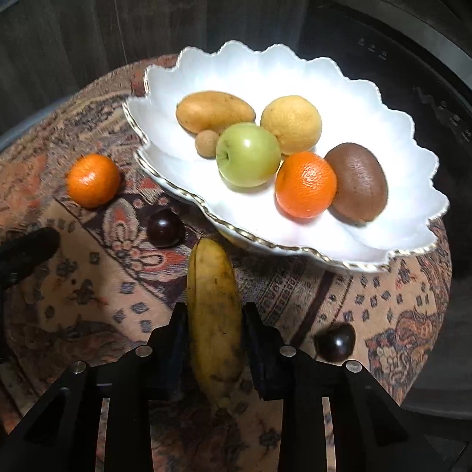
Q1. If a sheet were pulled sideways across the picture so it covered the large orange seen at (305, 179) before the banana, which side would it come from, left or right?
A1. right

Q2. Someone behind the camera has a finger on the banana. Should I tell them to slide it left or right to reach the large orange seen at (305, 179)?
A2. right

